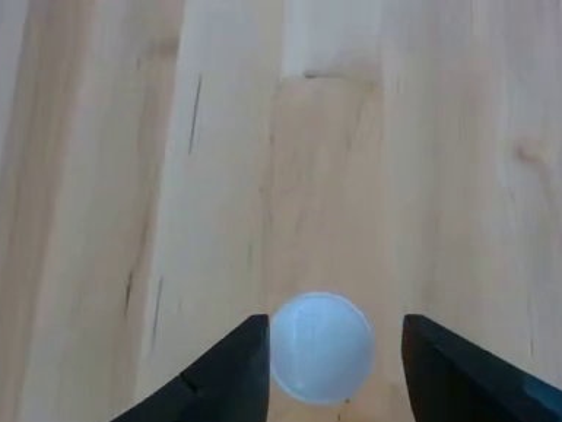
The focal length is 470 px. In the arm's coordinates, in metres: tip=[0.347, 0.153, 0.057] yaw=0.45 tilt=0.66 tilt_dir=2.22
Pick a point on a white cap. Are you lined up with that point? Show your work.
White cap: at (323, 348)
Going straight down, the gripper lands at: (349, 339)
Offset right in the picture ~ -0.007 m
Offset up in the picture ~ -0.002 m
Picture right, in the arm's axes = (cos(yaw), sin(yaw)) = (cos(0.45), sin(0.45)) = (0.900, 0.435)
Picture up, in the arm's axes = (-sin(yaw), cos(yaw)) = (-0.435, 0.900)
Move = offset right * picture right + offset up * picture up = -0.007 * (0.900, 0.435) + (-0.002) * (-0.435, 0.900) = (-0.005, -0.005) m
Goal = tip + move = (0.347, 0.153) + (-0.005, -0.005) = (0.342, 0.148) m
Distance to move = sqrt((-0.005)**2 + (-0.005)**2) = 0.007 m
Lined up (within 0.02 m)? 0.007 < 0.02, so yes
